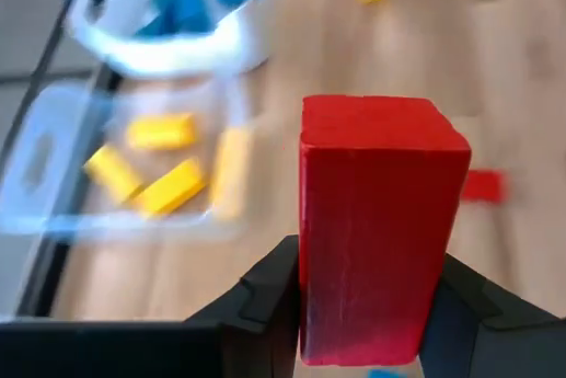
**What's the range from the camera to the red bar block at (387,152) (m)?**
0.060 m

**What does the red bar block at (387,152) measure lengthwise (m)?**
0.065 m

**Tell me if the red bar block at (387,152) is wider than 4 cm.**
no

